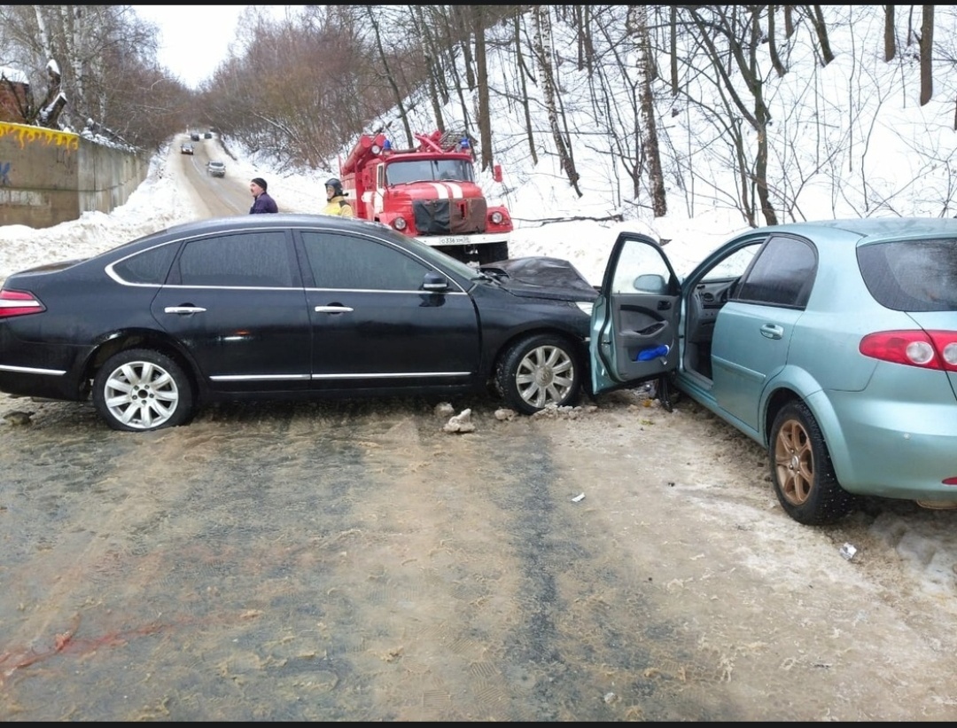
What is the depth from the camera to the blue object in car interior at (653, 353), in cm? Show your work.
Edge pixels: (636, 356), (670, 349)
Physical span across the line of sight ≈ 25.4 cm
Span in pixels = √((670 - 636)² + (356 - 349)²) = 35 px
Focal length ≈ 760 px
Depth = focal length × physical span / span in pixels = 760 × 25.4 / 35 = 551.5 cm
